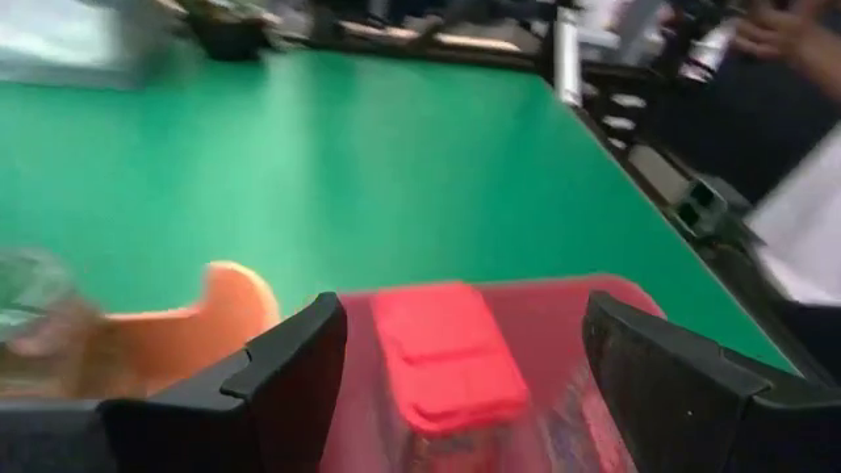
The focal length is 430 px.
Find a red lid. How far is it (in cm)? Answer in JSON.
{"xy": [460, 392], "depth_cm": 16.0}
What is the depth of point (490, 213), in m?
0.40
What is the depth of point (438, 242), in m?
0.36
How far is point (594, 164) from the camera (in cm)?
50.9
